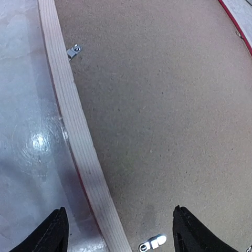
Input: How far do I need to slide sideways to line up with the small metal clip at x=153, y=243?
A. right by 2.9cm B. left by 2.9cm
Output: A.
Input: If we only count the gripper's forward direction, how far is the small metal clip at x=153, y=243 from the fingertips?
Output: 1.2cm
